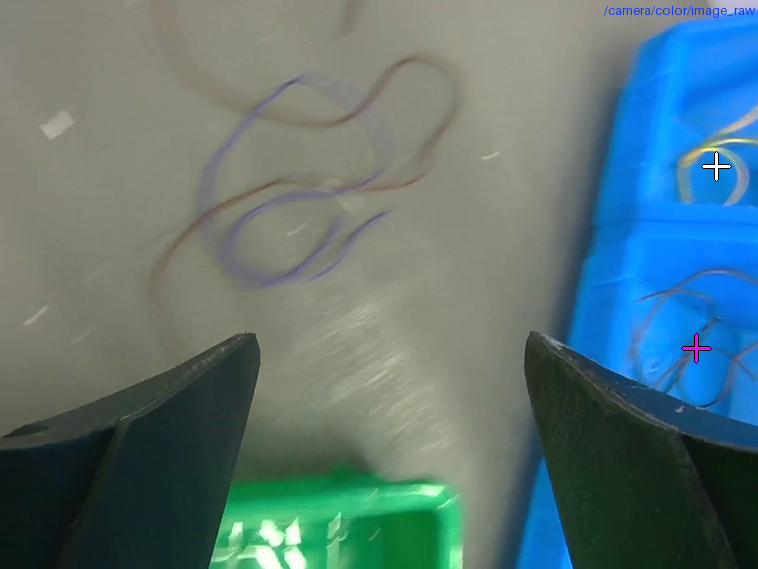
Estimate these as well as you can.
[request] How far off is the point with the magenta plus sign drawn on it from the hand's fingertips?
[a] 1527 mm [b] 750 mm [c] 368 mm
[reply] c
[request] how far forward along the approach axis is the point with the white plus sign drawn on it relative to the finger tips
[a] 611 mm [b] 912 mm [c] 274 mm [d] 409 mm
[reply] c
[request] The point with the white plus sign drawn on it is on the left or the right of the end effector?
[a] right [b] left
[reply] a
